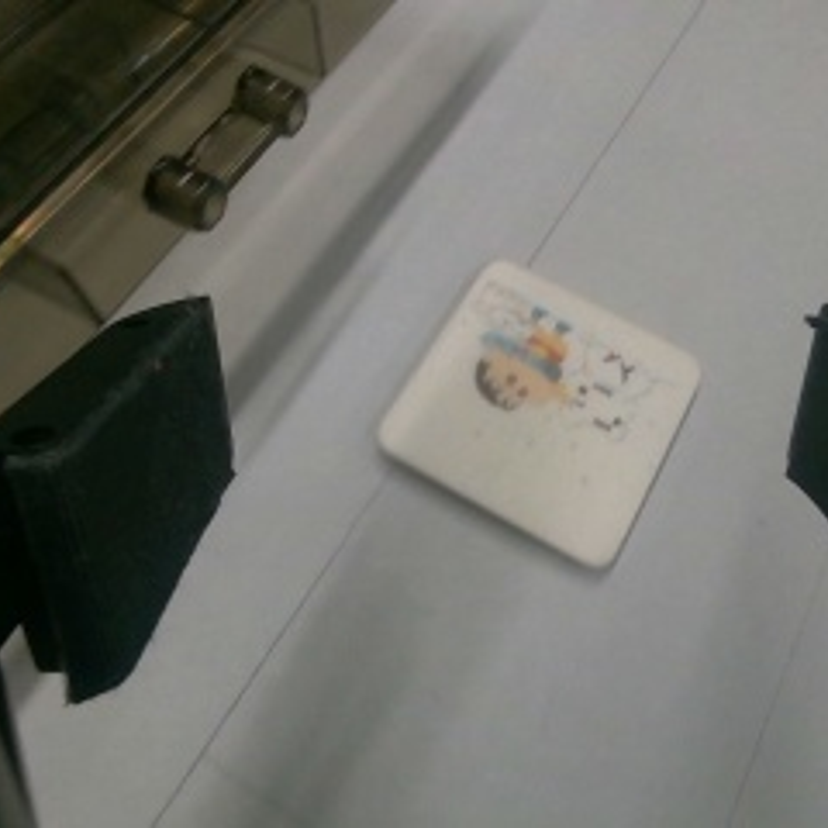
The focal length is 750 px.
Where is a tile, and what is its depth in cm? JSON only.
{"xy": [536, 408], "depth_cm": 16.7}
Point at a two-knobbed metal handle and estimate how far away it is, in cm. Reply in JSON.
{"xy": [229, 150], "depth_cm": 13.2}
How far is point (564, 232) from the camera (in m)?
0.19
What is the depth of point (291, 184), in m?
0.20
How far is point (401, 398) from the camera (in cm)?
16.9
